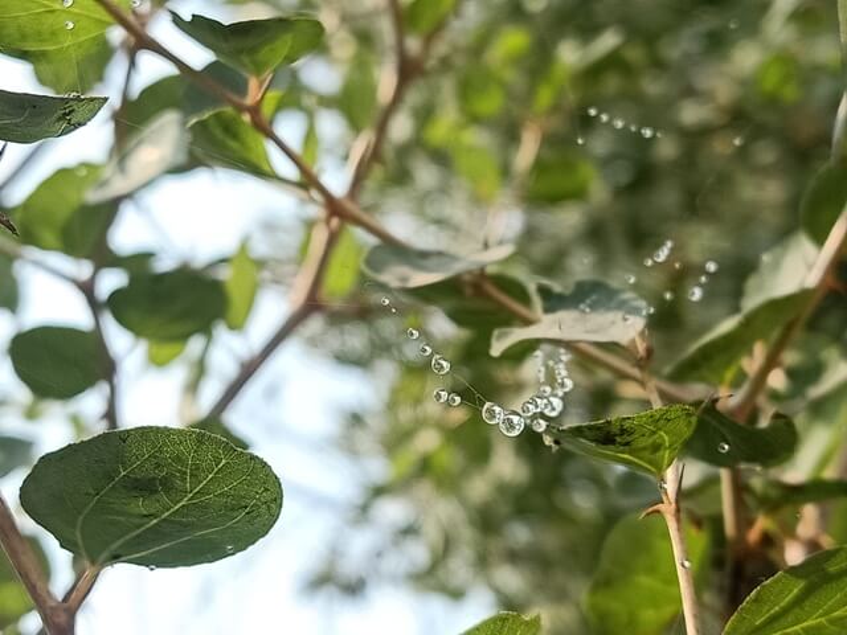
Of the two, point 833,437 and the string of dewdrop beads at 494,410, which is closest to the camera?
Answer:
the string of dewdrop beads at 494,410
Compute the norm of the vector from the green leaf at 154,496 to the string of dewdrop beads at 494,410.
Answer:
~35 mm
In this picture, how far from the camera is the green leaf at 154,496?
Answer:
~154 mm
Along the viewing direction, how far away is point 160,164?
Answer:
~189 mm
Tell me the distance from the viewpoint to point 507,312.
Answer:
~211 mm
What depth does the camera see point 676,430 at?
Answer:
~158 mm
Point 833,437 is how far from point 160,164?
Answer:
~98 mm
